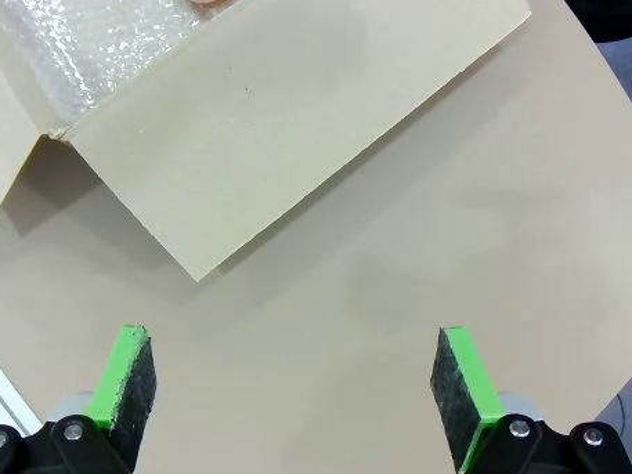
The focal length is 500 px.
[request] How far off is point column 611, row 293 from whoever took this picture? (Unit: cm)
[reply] 41.6 centimetres
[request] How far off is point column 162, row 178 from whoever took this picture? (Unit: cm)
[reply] 28.8 centimetres
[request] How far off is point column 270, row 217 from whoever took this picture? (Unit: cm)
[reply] 33.0 centimetres
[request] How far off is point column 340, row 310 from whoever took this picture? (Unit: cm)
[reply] 37.8 centimetres
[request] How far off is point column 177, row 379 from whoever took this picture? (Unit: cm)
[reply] 36.2 centimetres
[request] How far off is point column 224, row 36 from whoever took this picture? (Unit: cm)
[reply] 27.1 centimetres
